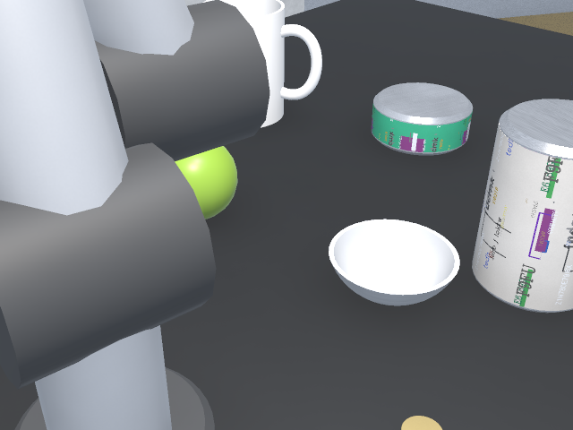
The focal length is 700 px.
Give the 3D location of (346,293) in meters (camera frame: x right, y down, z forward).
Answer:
(0.037, 0.049, 0.440)

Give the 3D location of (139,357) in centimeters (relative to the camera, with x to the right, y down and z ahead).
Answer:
(-5.5, 5.4, 25.9)

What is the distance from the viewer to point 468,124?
1.973 feet

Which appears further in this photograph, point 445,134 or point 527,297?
point 445,134

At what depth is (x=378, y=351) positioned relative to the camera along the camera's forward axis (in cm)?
39.6

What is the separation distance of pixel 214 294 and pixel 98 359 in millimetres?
191

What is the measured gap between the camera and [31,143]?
0.217 m

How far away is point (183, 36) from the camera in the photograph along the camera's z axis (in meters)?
0.295

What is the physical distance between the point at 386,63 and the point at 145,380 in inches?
23.37

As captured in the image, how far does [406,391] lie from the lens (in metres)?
0.371

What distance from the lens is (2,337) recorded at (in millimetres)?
225

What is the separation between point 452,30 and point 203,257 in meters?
0.724

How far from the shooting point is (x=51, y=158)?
8.63 inches

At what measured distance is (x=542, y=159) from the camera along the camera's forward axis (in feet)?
1.231

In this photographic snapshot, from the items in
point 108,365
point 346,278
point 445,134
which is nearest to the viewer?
point 108,365

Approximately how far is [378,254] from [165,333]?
151 millimetres

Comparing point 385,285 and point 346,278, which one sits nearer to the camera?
point 346,278
